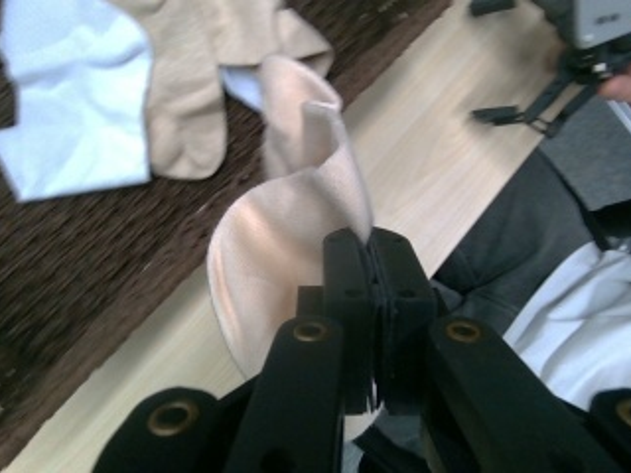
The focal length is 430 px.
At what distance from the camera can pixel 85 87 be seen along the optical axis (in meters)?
0.288

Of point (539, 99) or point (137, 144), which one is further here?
point (539, 99)

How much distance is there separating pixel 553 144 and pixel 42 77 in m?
1.301

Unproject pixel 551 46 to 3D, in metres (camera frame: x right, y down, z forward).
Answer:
(0.234, -0.189, 0.417)

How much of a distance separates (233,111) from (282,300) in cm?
22.9

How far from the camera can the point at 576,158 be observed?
1.259 metres

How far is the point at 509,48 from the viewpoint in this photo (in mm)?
404

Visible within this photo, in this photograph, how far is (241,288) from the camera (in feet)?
0.453

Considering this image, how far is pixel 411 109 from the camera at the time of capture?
1.231 ft

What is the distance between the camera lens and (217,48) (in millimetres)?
305

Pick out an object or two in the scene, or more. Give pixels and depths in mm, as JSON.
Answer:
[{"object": "beige sock", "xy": [292, 231], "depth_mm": 132}]

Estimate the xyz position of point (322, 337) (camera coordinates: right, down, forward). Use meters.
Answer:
(0.001, 0.017, 0.070)

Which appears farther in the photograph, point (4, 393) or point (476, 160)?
point (476, 160)

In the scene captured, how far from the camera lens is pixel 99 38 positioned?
280 mm

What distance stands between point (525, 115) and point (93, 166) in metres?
0.343

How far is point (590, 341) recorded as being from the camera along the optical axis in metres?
0.447

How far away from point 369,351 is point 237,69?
0.280 metres

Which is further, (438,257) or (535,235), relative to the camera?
(535,235)
